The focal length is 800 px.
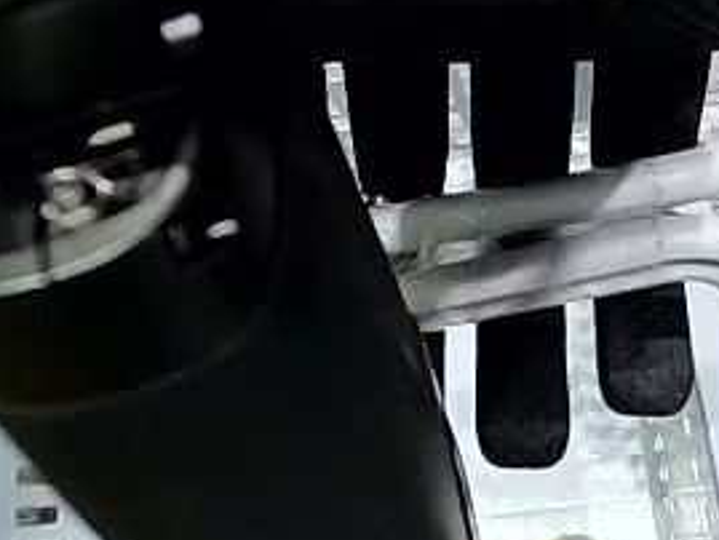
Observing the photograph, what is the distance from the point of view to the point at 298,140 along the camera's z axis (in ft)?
0.210

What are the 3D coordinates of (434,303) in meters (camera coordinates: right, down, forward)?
(0.009, 0.004, 0.097)

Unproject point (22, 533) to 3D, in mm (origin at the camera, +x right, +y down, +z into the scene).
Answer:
(-111, 89, 283)

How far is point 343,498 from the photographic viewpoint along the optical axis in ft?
0.252

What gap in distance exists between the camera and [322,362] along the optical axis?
68 mm

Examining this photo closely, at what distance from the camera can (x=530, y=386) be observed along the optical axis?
0.389ft

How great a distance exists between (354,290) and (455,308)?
0.031 m

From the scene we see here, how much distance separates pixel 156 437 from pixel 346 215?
0.93 inches

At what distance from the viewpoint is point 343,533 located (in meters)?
0.080

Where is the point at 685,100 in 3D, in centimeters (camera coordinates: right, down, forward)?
(4.0, -2.1, 9.6)

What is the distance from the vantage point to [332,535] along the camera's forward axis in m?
0.080

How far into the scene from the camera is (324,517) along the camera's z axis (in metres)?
0.077

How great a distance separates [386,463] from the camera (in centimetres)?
7.7

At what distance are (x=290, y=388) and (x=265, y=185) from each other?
0.68 inches

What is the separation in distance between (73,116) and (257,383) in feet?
0.078

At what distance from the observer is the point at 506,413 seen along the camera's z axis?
0.399ft
